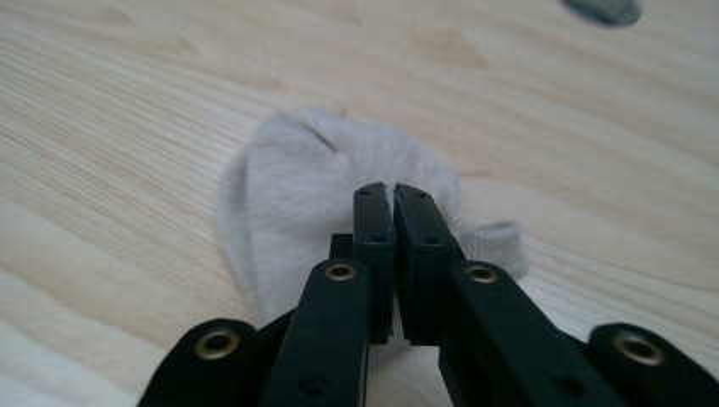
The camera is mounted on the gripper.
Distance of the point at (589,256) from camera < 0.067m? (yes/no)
no

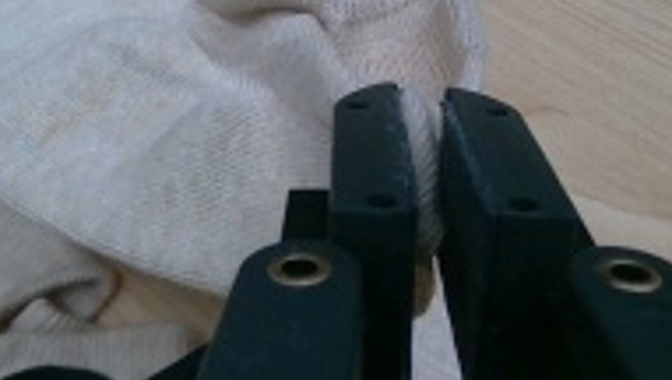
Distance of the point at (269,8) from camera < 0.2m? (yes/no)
yes

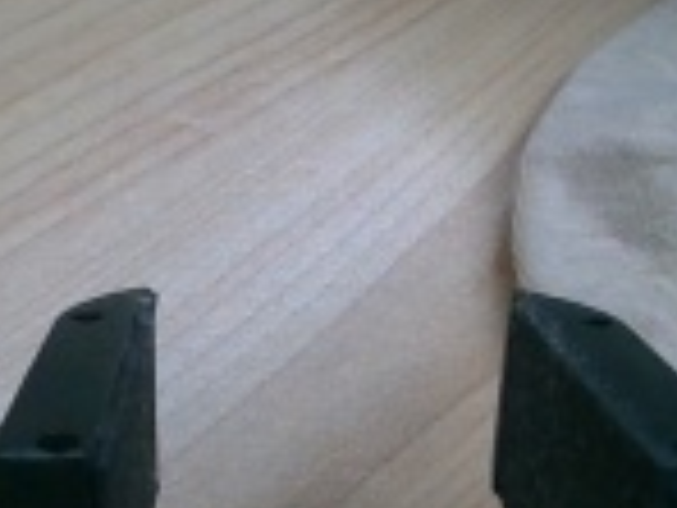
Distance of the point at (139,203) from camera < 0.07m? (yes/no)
no

